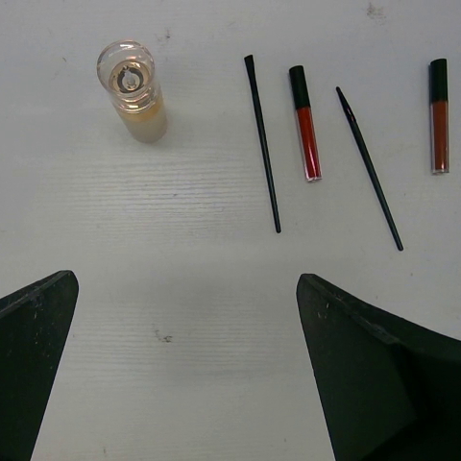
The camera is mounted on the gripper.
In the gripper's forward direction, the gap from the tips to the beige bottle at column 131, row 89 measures 14.2 centimetres.
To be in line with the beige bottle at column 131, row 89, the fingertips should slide 4.0 centimetres to the left.
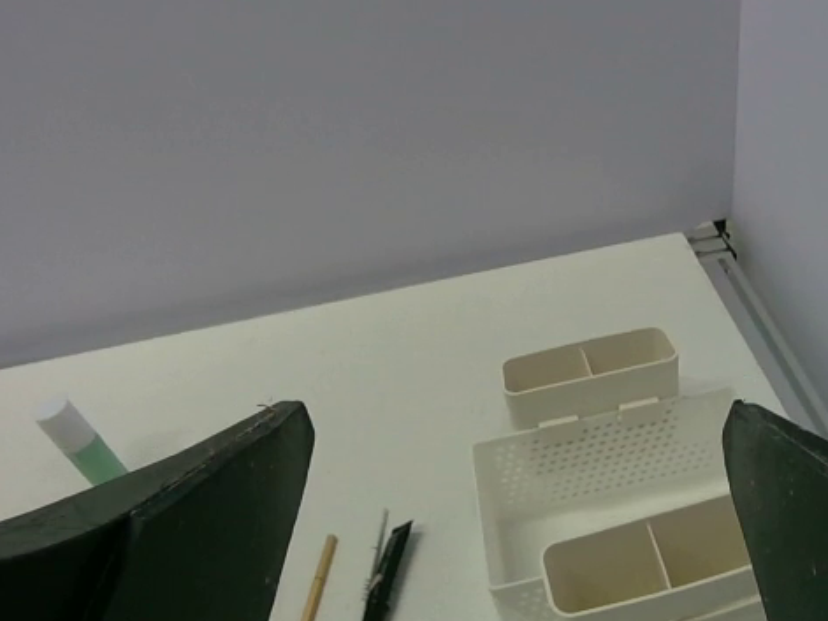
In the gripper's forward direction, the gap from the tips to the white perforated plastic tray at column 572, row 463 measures 18.3 centimetres.
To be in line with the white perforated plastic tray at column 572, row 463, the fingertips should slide 4.4 centimetres to the right.
